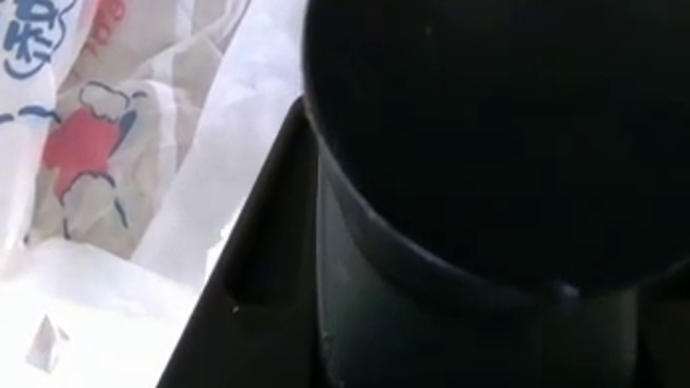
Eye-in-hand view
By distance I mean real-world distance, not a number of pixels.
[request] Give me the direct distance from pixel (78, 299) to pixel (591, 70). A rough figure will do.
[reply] 27 centimetres
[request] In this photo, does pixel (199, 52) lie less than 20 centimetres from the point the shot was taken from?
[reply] no
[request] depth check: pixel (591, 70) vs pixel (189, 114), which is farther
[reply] pixel (189, 114)
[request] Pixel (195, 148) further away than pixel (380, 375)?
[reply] yes
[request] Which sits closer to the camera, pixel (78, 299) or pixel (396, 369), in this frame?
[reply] pixel (396, 369)
